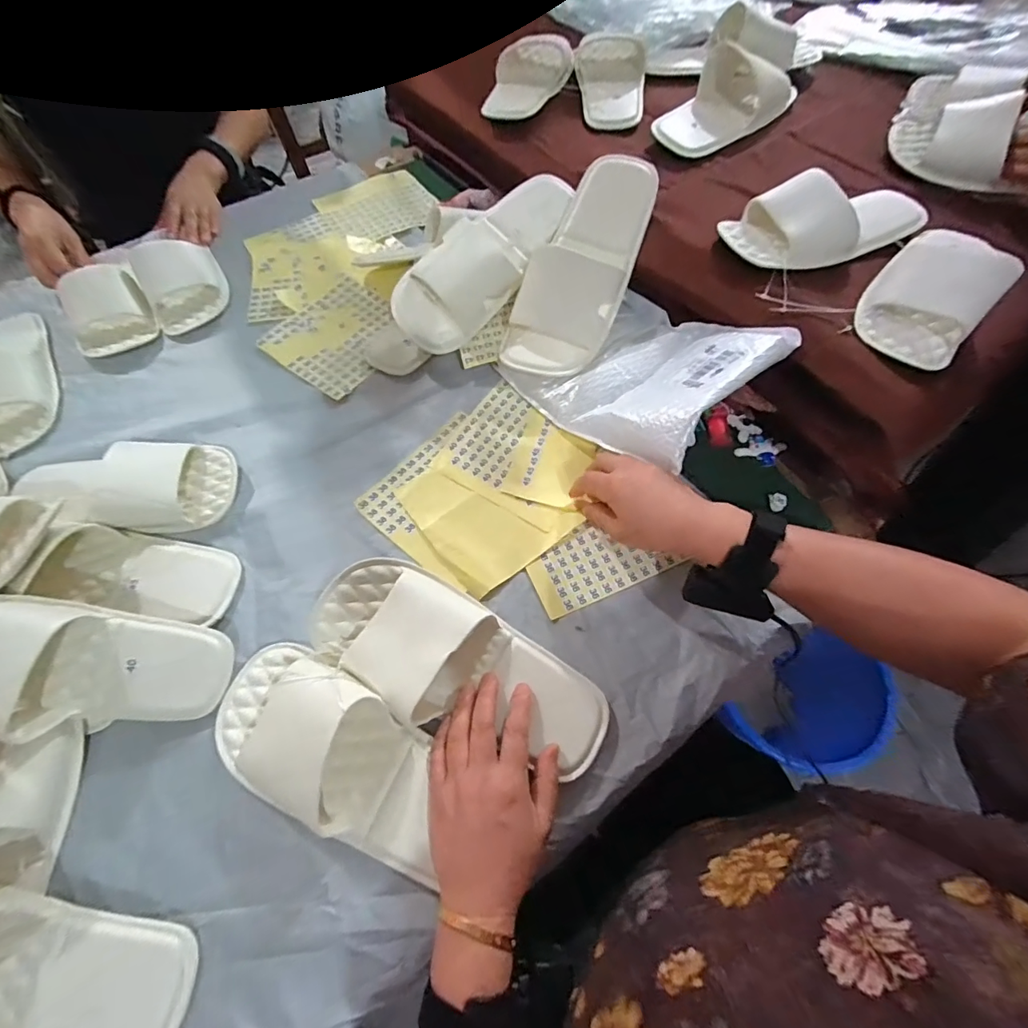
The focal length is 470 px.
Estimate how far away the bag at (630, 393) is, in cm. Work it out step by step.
Opposite edges: (498, 370), (800, 334)
Physical size parallel to the image plane ≈ 33.5 cm
Size in pixels = √((800 - 498)² + (370 - 334)²) = 304 px
Distance = focal length × physical size / size in pixels = 470 × 33.5 / 304 = 51.8 cm
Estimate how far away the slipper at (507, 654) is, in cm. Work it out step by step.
Opposite edges: (330, 582), (591, 766)
Physical size parallel to the image plane ≈ 27.6 cm
Size in pixels = √((591 - 330)² + (766 - 582)²) = 319 px
Distance = focal length × physical size / size in pixels = 470 × 27.6 / 319 = 40.7 cm
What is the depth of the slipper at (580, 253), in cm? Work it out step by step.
Opposite edges: (620, 154), (541, 376)
Physical size parallel to the image plane ≈ 27.3 cm
Size in pixels = √((620 - 541)² + (376 - 154)²) = 236 px
Distance = focal length × physical size / size in pixels = 470 × 27.3 / 236 = 54.4 cm
